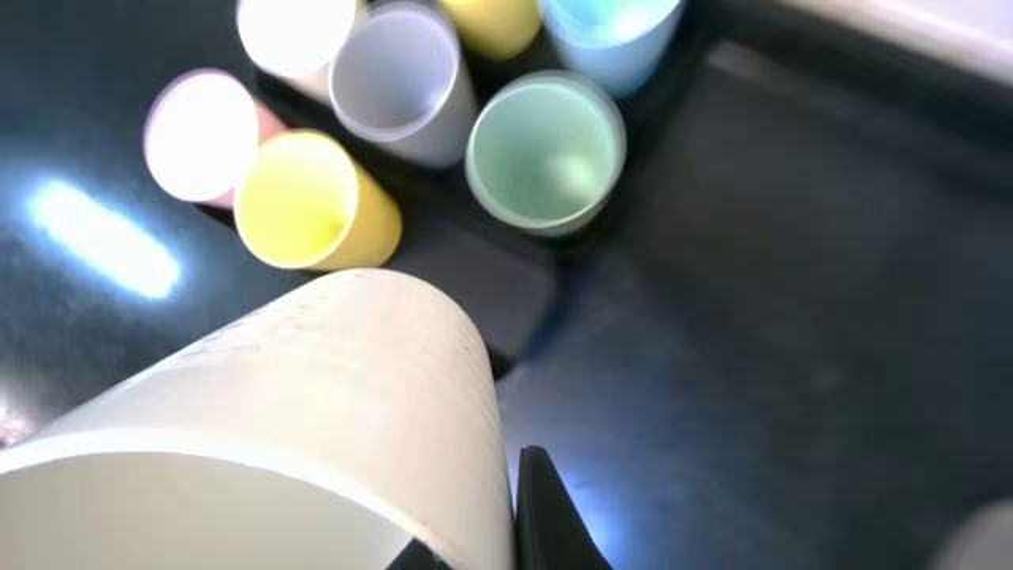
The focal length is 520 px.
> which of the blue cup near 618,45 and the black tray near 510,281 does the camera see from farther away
Out of the blue cup near 618,45 and the black tray near 510,281, the one further from the camera is the black tray.
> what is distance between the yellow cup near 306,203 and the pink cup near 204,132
From the yellow cup near 306,203 to the pink cup near 204,132 it is 6.8 cm.
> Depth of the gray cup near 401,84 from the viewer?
The gray cup near 401,84 lies at roughly 31.2 cm from the camera.
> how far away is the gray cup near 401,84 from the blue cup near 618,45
The gray cup near 401,84 lies at a distance from the blue cup near 618,45 of about 13.0 cm.
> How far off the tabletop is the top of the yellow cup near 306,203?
Measured up from the tabletop, the highest point of the yellow cup near 306,203 is at 8.5 cm.
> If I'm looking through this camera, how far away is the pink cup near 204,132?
The distance between the camera and the pink cup near 204,132 comes out to 29.8 cm.
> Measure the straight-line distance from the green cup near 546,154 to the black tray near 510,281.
The vector from the green cup near 546,154 to the black tray near 510,281 has a length of 8.2 cm.
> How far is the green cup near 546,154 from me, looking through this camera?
The green cup near 546,154 lies at roughly 30.8 cm from the camera.
